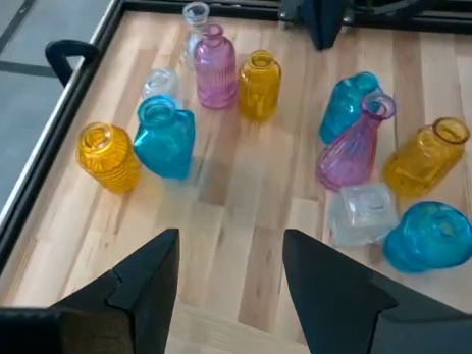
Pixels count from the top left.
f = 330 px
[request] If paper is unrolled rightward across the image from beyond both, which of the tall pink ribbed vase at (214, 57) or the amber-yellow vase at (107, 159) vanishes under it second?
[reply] the tall pink ribbed vase
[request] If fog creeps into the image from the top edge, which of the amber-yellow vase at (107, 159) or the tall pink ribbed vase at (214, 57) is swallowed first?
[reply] the tall pink ribbed vase
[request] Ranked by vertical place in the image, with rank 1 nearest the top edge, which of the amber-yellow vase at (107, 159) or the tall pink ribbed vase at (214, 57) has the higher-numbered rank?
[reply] the amber-yellow vase
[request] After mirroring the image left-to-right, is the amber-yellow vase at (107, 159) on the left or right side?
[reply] right
